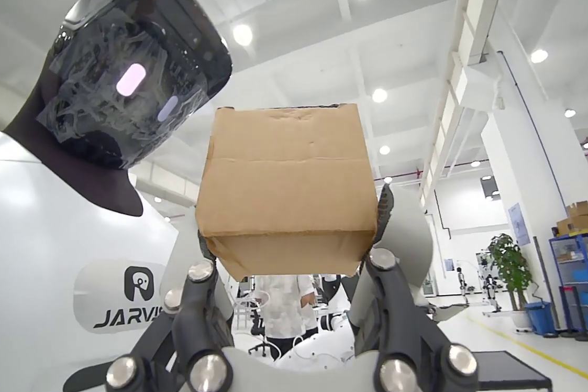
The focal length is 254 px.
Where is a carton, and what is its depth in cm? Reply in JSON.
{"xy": [284, 196], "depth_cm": 10.3}
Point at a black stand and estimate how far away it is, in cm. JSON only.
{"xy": [513, 373], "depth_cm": 74.6}
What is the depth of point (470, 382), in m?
0.06
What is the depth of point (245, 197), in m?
0.10
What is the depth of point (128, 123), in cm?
28.3
